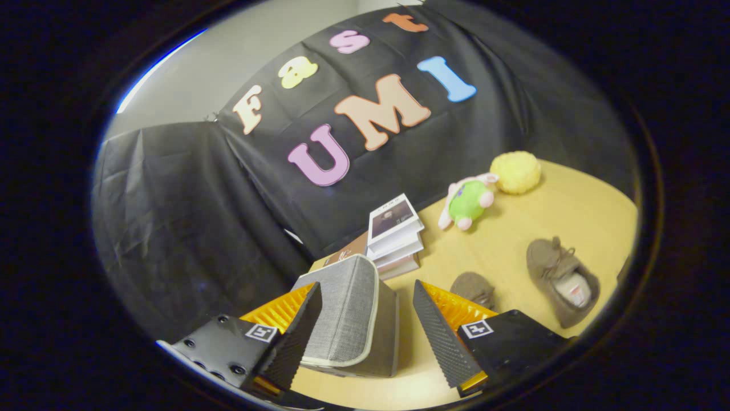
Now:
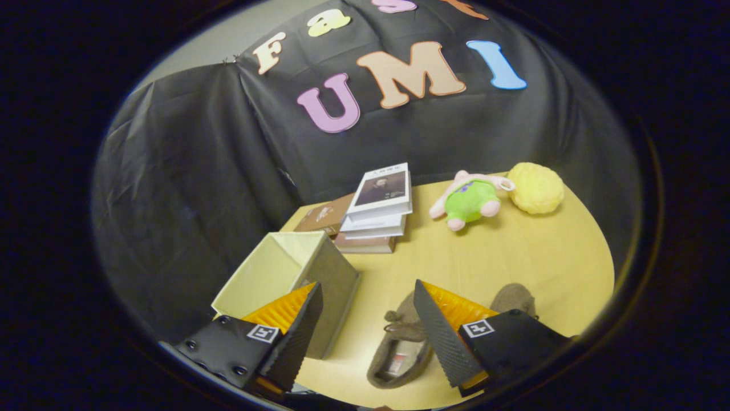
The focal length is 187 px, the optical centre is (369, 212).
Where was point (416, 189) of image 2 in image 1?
[419, 213]
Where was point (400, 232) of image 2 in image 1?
[420, 246]
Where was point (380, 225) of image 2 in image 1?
[400, 246]
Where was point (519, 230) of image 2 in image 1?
[519, 209]
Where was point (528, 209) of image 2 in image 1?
[517, 189]
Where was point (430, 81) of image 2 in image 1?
[401, 115]
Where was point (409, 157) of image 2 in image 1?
[403, 189]
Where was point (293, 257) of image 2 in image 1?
hidden
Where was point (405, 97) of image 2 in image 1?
[384, 135]
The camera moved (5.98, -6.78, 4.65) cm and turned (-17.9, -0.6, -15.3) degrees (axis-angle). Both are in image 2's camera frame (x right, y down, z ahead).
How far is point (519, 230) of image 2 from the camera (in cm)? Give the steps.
In image 1: (519, 209)
Lens distortion: too large to triangulate
Estimated depth ≈ 33.6 cm
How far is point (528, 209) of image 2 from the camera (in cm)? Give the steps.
In image 1: (517, 189)
Lens distortion: too large to triangulate
Estimated depth ≈ 34.2 cm
